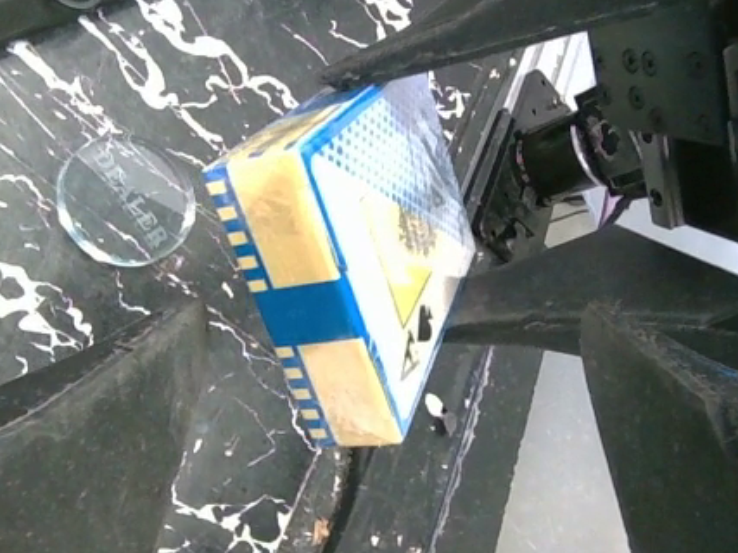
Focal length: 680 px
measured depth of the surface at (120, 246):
32 centimeters
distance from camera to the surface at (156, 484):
12 centimeters
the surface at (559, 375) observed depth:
53 centimeters
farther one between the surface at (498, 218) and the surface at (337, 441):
the surface at (498, 218)
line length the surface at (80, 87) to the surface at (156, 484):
26 centimeters
